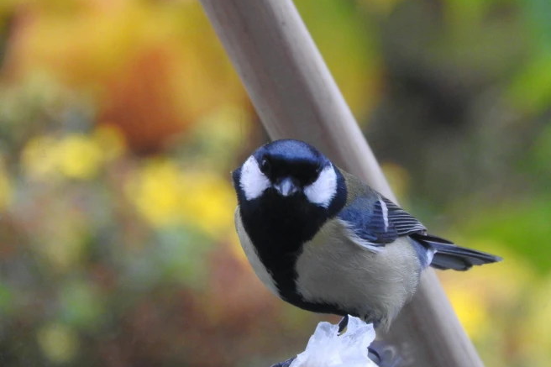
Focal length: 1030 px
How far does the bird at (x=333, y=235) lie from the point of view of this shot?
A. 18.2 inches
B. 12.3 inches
B
